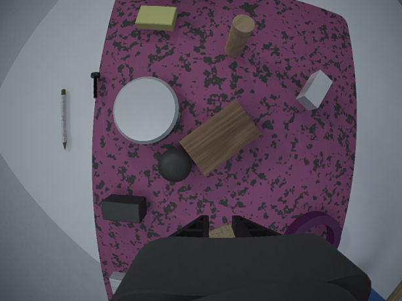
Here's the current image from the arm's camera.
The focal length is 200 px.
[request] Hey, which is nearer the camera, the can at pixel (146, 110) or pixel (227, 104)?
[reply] can at pixel (146, 110)
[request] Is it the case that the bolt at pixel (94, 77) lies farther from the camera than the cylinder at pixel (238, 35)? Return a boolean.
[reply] true
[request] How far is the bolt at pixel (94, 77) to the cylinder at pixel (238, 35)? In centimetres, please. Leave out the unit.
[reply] 20.6
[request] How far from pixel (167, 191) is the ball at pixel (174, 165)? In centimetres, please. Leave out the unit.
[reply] 6.2
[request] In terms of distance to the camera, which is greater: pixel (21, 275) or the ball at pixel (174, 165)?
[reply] pixel (21, 275)
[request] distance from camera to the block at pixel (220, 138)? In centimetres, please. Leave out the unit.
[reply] 24.6
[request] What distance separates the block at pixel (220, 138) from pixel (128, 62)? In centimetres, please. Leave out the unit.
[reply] 17.2
